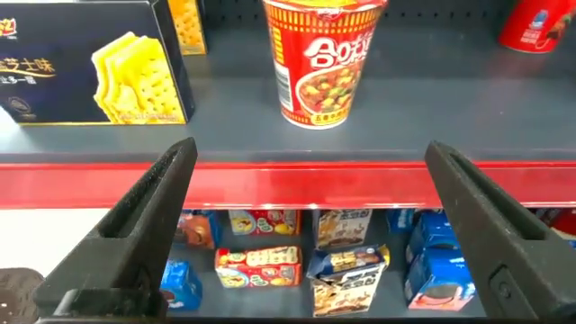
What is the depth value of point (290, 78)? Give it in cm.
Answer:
Estimated at 23.6 cm.
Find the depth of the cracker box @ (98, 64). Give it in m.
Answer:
It's 0.233 m away.
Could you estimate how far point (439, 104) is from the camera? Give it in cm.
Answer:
About 29.1 cm.
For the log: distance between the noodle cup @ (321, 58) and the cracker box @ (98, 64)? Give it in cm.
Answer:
About 17.7 cm.
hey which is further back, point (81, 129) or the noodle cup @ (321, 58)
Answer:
My answer is point (81, 129).
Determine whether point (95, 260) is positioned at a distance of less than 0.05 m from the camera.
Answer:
nope
